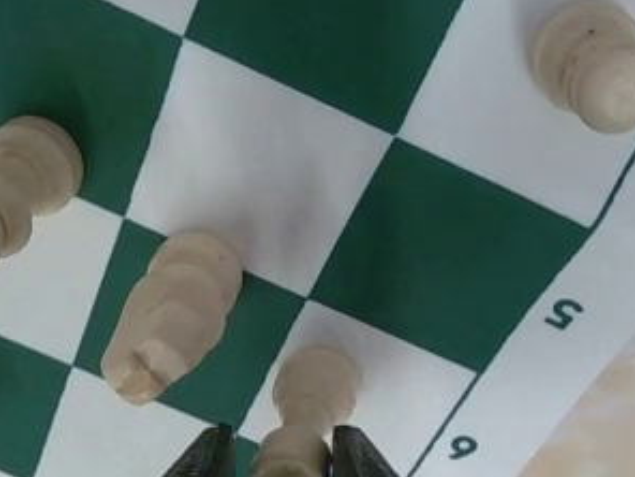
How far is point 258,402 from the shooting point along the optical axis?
0.17 meters

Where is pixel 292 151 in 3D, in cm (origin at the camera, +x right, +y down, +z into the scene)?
(-0.4, -1.5, 14.7)

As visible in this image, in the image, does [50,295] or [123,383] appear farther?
[50,295]

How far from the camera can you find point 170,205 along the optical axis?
15.4cm

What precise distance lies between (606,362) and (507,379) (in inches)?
0.73

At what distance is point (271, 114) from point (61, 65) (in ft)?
0.12

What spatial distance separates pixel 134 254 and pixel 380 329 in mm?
49

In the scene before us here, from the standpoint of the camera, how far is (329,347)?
0.16 metres

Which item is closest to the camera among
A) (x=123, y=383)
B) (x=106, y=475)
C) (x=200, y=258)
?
(x=123, y=383)

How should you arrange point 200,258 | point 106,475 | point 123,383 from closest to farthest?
point 123,383 → point 200,258 → point 106,475

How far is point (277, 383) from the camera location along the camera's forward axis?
16.1 centimetres

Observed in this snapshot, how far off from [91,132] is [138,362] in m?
0.05

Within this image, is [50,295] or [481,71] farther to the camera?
[50,295]

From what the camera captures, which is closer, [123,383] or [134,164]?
[123,383]

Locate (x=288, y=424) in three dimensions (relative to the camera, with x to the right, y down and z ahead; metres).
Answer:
(-0.005, 0.033, 0.147)

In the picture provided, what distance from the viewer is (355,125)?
143 millimetres

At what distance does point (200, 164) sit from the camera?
0.15 meters

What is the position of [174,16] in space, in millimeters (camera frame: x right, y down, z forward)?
(-23, -35, 139)

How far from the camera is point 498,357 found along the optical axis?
160mm

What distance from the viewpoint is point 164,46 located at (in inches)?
5.56

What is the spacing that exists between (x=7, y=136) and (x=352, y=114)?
5.8 centimetres

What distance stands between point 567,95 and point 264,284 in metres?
0.07

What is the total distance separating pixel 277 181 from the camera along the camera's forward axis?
0.15 m
